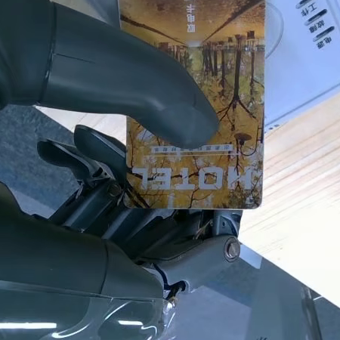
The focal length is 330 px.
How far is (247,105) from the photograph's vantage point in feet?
0.40

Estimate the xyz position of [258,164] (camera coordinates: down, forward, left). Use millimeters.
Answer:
(-2, 124, -35)

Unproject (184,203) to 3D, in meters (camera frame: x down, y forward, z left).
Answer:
(0.013, 0.132, -0.006)

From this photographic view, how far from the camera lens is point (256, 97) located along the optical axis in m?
0.12

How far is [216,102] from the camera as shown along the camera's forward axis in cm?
12.4

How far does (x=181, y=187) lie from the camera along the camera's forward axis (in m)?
0.13

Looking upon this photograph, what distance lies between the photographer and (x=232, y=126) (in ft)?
0.41

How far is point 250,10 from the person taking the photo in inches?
4.64

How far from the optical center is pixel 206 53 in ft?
0.40

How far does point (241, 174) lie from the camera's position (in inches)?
4.97

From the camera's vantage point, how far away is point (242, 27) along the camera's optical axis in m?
0.12
